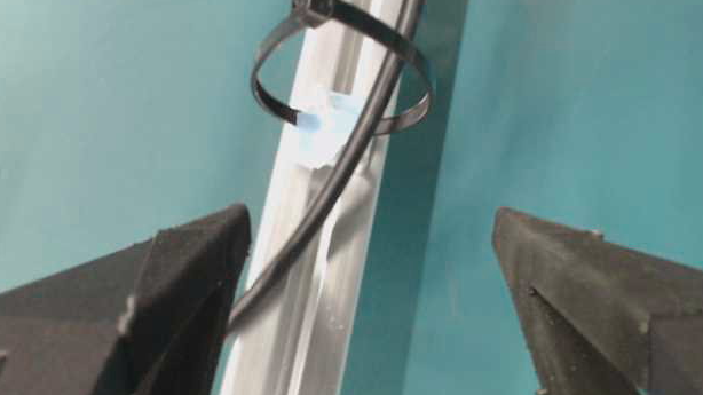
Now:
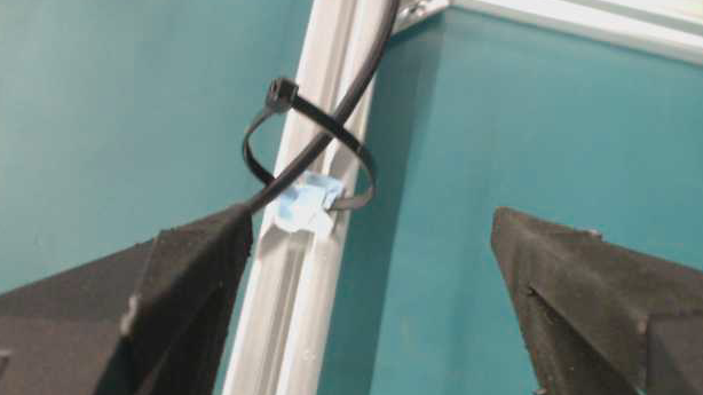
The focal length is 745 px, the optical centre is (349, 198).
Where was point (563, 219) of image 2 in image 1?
[647, 153]
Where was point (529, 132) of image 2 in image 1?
[607, 45]
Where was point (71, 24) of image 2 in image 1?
out of view
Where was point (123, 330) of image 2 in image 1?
on the gripper
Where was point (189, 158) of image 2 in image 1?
[188, 74]
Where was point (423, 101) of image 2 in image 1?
[476, 5]
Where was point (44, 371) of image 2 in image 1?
on the gripper
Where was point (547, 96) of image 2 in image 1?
[630, 1]
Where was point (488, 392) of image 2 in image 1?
hidden
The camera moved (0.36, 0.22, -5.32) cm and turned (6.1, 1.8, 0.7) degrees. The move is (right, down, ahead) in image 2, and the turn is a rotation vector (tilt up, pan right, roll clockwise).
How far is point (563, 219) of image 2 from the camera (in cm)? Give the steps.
Match in image 1: (647, 153)
Lens distortion: small
With the camera's turn undone = (647, 153) rotated by (-6.1, -1.8, -0.7) degrees = (620, 229)
Disparity in x = 620 - 563 = 57 px
Pixels from centre = 620 - 349 = 271 px
Depth = (focal length × move right - pixels from centre × move ahead) / disparity = (745 × 0.36 - 271 × (-5.32)) / 57 = (268.2 - (-1441.72)) / 57 = 1709.92 / 57 = 30.0 cm
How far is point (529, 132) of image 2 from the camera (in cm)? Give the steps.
Match in image 1: (607, 45)
Lens distortion: small
With the camera's turn undone = (607, 45) rotated by (-6.1, -1.8, -0.7) degrees = (576, 124)
Disparity in x = 576 - 529 = 47 px
Pixels from centre = 576 - 349 = 227 px
Depth = (focal length × move right - pixels from centre × move ahead) / disparity = (745 × 0.36 - 227 × (-5.32)) / 47 = (268.2 - (-1207.64)) / 47 = 1475.84 / 47 = 31.4 cm
